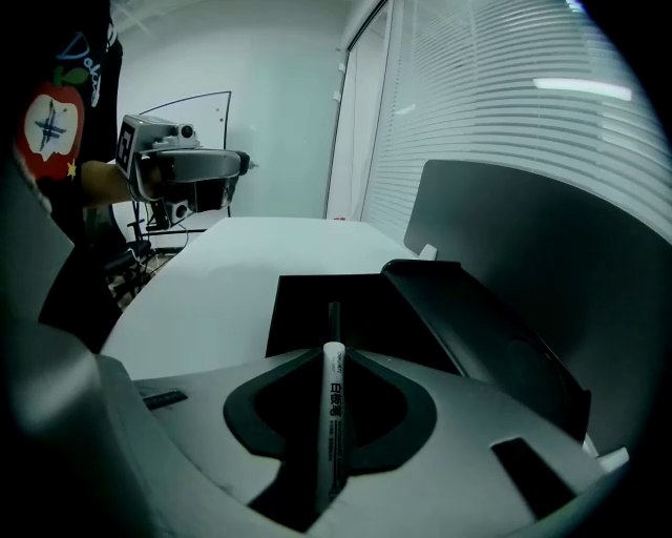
Operator: Which has the lower depth value, the box seen at <368, 310> or pixel <335, 207>?
Robot: box seen at <368, 310>
Operator: How do pixel <344, 227> and pixel <418, 277> compare, which is closer to the camera?
Robot: pixel <418, 277>
Operator: Tell me whether pixel <227, 172> is closer to the camera than pixel <353, 140>.
Robot: yes
Operator: How far does the camera sit from pixel <413, 227> in mm? A rough figure will do.
Robot: 386
Operator: Compute the norm of the vector from pixel <227, 172> to pixel <335, 207>. I need it in mm. A rough figure will do.
Robot: 1540
Operator: How far away does pixel <410, 198> sit from the point where this was shot in mm? A rough figure will do.
Robot: 441
Operator: Distance from pixel <418, 277> to pixel <353, 140> in mm? A rough figure will do.
Robot: 1630
